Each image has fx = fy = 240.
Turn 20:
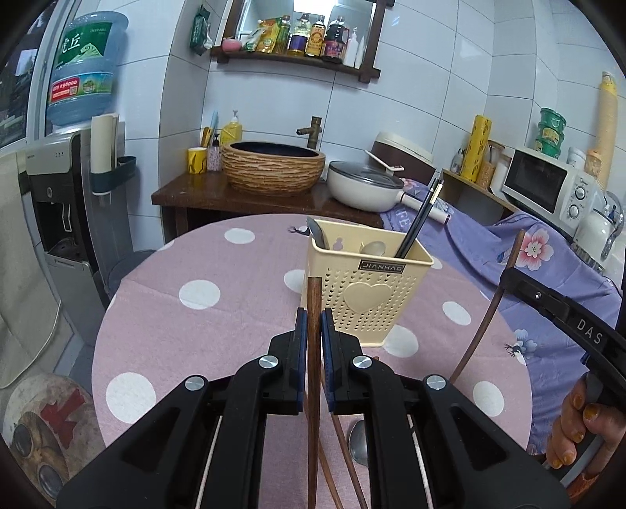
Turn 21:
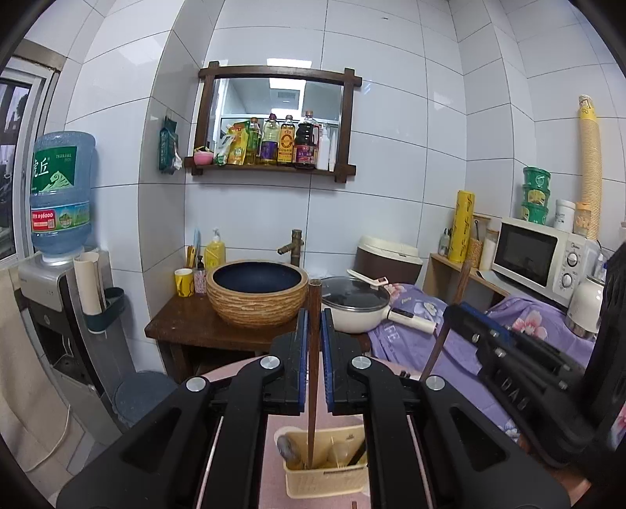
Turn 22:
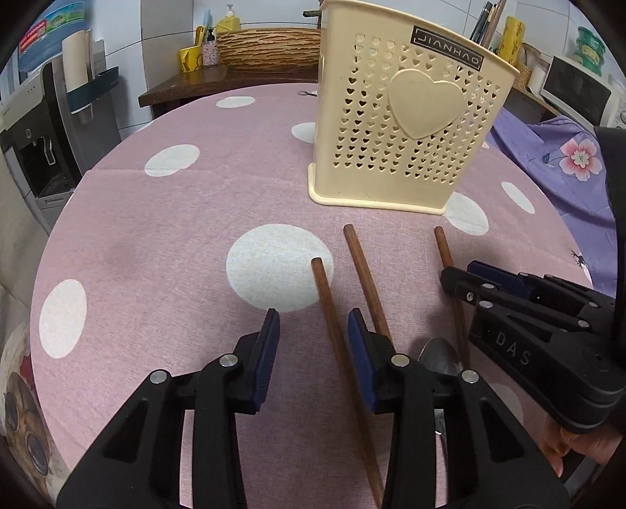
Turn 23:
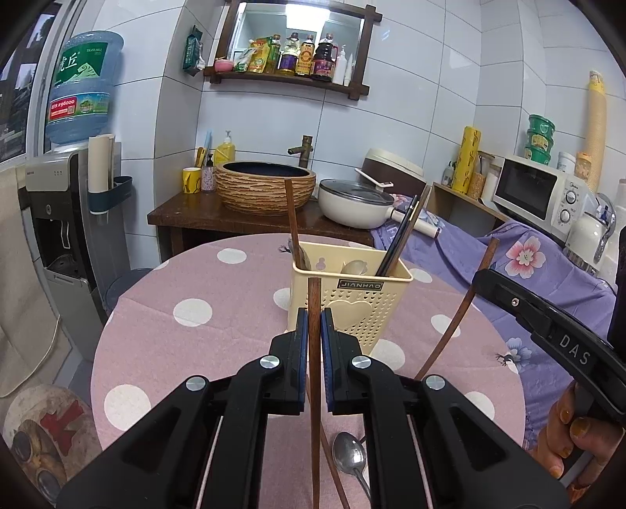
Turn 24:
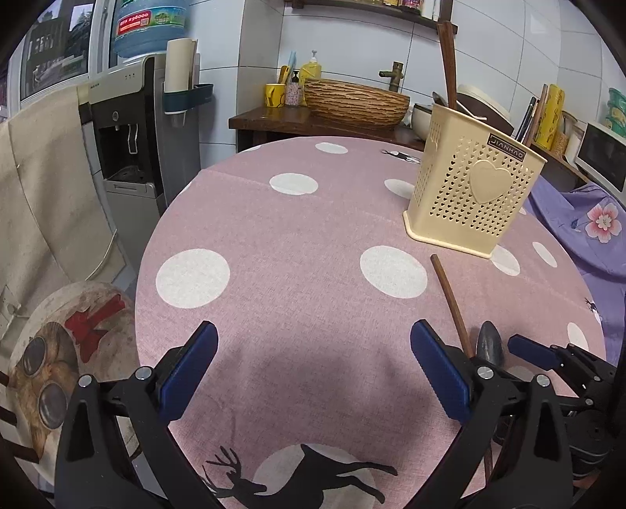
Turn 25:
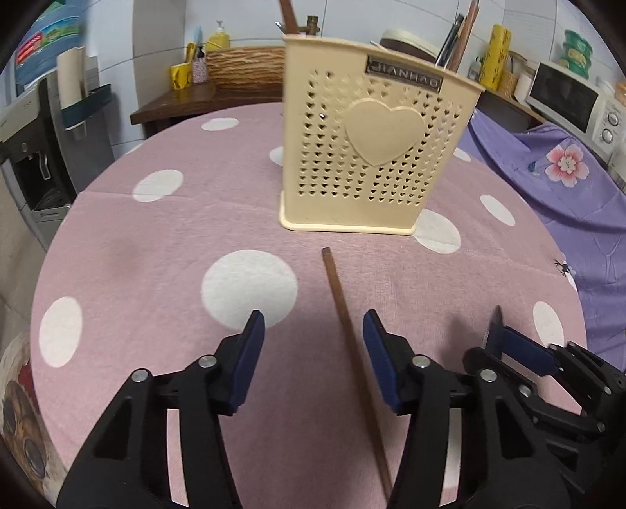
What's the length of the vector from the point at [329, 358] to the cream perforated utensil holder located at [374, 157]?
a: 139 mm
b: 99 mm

a

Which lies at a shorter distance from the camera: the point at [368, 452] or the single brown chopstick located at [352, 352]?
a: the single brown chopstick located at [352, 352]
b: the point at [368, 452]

b

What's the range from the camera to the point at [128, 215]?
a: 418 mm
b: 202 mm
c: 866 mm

b

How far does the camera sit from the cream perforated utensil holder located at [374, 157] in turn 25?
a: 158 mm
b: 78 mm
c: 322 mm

a

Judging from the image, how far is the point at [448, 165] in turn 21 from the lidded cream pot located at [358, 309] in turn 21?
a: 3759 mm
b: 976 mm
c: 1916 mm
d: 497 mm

b

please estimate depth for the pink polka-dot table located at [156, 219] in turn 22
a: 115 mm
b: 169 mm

b

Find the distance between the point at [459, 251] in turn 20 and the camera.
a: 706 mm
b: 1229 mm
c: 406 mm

a

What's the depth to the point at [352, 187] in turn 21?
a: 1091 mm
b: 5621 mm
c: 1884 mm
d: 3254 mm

a

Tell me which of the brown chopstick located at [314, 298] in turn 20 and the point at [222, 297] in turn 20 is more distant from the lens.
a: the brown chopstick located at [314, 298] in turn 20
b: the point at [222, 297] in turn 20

b

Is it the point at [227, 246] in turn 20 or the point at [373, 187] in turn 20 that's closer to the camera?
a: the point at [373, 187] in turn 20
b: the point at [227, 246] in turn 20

b

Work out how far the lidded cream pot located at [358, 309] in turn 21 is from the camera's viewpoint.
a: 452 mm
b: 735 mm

b

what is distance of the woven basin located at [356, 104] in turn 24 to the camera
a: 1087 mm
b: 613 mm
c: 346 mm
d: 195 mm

b

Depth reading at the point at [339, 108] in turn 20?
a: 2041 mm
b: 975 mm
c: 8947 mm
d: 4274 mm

b

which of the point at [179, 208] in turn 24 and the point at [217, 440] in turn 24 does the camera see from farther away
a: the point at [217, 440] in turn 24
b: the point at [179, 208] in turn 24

b

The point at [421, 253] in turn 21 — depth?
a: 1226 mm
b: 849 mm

a

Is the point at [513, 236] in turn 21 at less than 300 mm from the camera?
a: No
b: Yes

a

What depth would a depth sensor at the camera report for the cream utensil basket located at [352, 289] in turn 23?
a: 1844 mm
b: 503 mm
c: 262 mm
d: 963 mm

c

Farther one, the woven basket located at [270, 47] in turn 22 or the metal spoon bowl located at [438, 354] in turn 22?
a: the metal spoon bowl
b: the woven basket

b

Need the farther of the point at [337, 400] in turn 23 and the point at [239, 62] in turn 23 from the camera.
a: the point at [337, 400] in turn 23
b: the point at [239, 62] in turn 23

b

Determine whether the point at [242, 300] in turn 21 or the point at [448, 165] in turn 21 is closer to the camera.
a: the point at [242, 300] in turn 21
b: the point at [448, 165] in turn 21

a

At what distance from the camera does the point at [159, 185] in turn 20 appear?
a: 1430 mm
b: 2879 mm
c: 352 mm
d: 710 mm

d

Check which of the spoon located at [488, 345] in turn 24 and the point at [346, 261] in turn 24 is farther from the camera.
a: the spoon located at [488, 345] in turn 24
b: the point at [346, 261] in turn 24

b

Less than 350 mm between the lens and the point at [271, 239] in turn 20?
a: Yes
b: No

b

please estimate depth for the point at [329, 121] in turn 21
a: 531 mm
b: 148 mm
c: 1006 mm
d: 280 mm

c

